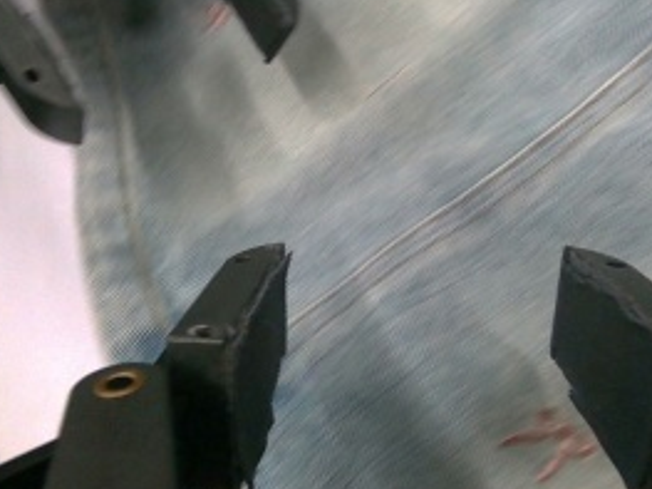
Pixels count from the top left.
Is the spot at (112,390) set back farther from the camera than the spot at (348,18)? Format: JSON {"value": false}
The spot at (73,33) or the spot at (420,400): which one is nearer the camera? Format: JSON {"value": "spot at (420,400)"}
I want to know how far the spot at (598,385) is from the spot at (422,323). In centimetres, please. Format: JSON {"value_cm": 5.7}
